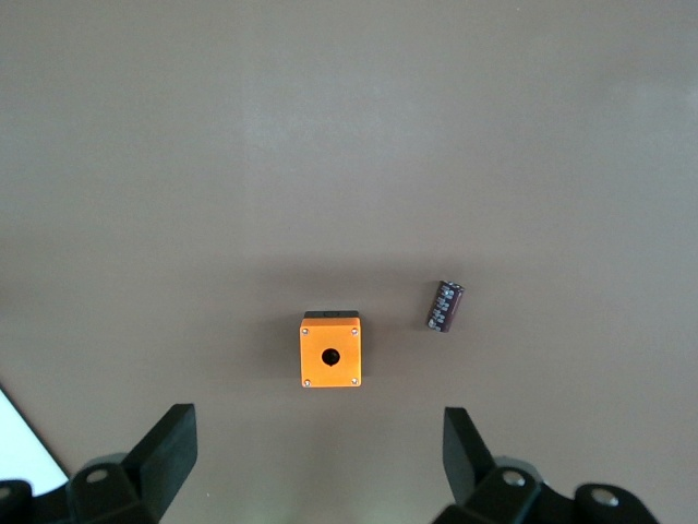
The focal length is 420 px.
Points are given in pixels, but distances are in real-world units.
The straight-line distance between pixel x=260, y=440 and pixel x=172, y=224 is 12.7 in.
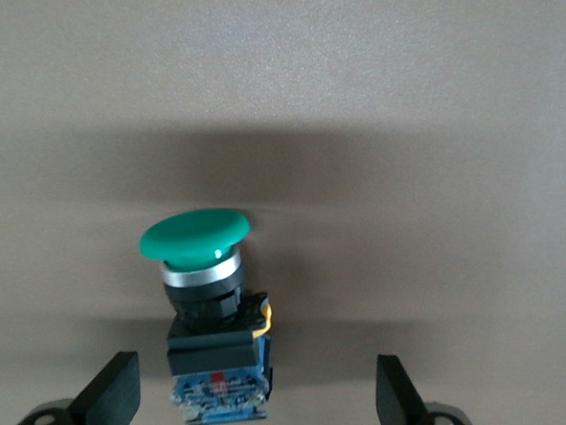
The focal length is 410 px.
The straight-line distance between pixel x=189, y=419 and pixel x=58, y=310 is 2.9 in.
